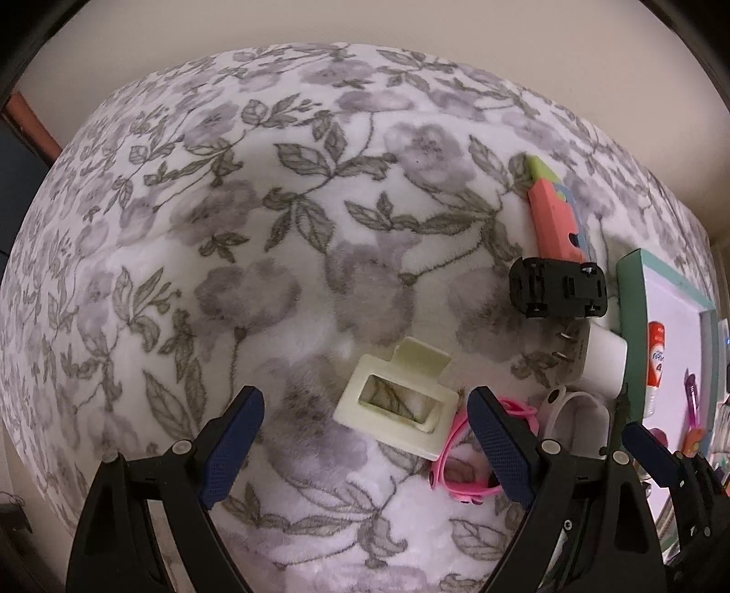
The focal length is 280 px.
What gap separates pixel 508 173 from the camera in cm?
17.7

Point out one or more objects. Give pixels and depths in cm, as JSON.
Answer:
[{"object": "holder", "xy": [396, 402], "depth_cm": 14.2}]

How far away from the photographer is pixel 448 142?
0.600 ft

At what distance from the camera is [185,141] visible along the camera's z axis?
0.19 metres

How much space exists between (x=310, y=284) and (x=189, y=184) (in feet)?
0.47

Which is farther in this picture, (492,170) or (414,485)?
(492,170)

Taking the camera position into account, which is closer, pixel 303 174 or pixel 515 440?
pixel 515 440

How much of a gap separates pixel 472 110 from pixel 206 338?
28.4cm

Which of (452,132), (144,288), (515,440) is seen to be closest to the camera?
(515,440)

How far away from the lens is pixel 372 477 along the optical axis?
0.13 meters

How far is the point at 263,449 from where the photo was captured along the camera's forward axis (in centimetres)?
13.6

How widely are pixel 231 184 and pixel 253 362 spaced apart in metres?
0.13

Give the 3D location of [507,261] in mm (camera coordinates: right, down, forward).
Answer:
(92, -33, 160)

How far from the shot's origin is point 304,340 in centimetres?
15.0

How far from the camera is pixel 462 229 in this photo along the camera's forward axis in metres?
0.17

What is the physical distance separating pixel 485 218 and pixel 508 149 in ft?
0.28

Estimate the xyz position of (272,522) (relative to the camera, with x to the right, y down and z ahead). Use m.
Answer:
(-0.054, 0.123, 0.125)

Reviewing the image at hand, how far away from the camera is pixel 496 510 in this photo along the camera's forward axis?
0.13 metres
